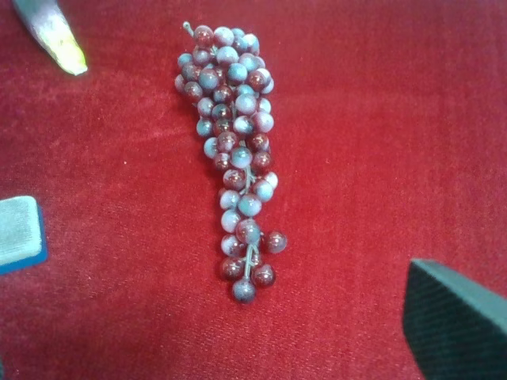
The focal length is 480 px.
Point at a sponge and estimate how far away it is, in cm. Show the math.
Pixel: (17, 229)
Edges: (24, 195), (24, 267)
Size in the image = 267 − 195 = 72 px
Actual size ≈ 5.5 cm
Distance = focal length × actual size / size in the image = 480 × 5.5 / 72 = 36.7 cm
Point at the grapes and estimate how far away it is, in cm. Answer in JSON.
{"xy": [236, 150], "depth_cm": 37.0}
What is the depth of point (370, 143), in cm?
42.1
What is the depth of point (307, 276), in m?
0.363
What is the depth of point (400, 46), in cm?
47.7
